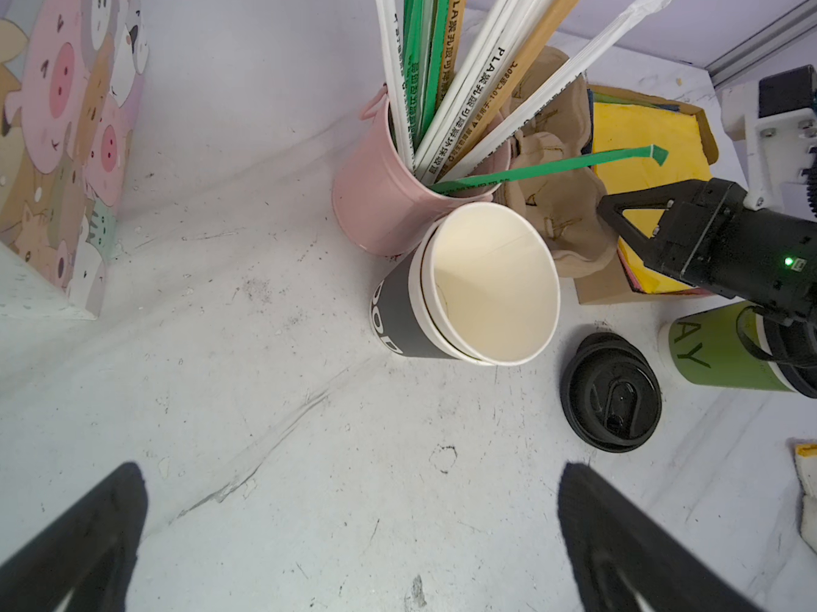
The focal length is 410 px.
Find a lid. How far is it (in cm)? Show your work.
Location: (610, 392)
Edge pixels: (584, 440), (639, 351)
Size in pixels = sqrt((639 - 584)^2 + (440 - 351)^2) = 105 px
Real size: about 9.3 cm
Depth = focal length * real size / size in pixels = 410 * 9.3 / 105 = 36.3 cm
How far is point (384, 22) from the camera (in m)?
0.217
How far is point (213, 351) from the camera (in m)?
0.289
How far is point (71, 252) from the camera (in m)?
0.207
